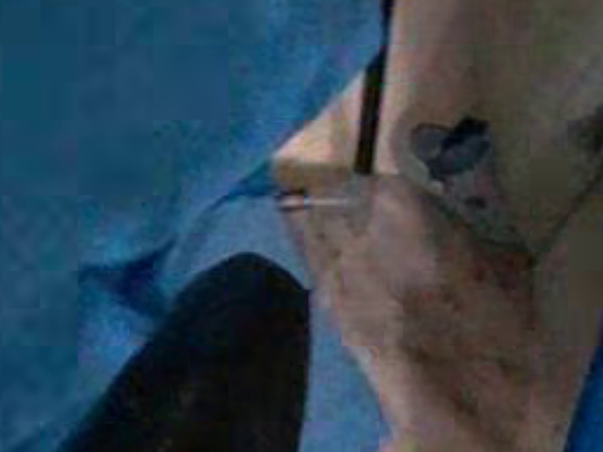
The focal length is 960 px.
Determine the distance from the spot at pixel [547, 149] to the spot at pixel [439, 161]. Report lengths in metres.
0.192m.
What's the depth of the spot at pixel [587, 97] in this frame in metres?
0.559m.
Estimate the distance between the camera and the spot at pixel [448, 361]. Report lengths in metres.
0.793m.
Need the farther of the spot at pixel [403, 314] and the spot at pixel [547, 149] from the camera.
The spot at pixel [403, 314].
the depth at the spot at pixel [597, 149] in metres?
0.578m.
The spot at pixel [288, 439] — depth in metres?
0.096m.
